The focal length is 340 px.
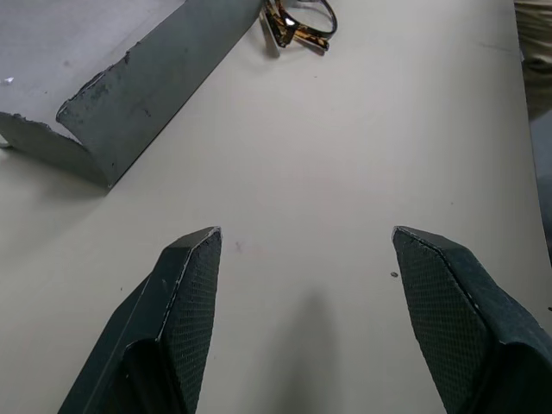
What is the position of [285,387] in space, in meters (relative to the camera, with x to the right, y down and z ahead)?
(0.003, 0.058, 0.112)

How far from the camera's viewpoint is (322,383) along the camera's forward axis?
0.369ft

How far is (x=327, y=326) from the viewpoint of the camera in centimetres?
12.2

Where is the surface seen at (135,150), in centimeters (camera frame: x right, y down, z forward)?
(-6.6, -2.8, 16.1)

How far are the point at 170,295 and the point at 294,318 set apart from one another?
0.069 m

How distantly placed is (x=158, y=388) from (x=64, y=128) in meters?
0.108

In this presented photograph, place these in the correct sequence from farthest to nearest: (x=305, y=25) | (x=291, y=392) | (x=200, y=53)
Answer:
(x=305, y=25) → (x=200, y=53) → (x=291, y=392)

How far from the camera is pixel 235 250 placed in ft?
0.455

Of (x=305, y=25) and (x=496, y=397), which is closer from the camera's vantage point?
(x=496, y=397)

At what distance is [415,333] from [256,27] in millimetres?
211

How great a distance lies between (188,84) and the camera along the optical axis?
0.599ft

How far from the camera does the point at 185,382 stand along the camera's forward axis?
0.221 ft

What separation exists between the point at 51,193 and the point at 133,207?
4.1 cm

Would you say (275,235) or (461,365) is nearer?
(461,365)

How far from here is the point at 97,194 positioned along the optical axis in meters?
0.155

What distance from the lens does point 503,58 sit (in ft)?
0.697

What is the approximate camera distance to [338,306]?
0.414 ft

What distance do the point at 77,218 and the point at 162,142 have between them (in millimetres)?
54

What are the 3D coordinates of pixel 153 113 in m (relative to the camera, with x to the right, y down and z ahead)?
(-0.058, -0.047, 0.163)

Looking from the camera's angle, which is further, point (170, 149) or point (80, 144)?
point (170, 149)

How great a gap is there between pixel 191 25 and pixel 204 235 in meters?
0.124

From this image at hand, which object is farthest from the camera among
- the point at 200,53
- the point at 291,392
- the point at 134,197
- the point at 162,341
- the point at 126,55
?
the point at 200,53

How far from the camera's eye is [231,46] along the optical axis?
0.211 metres
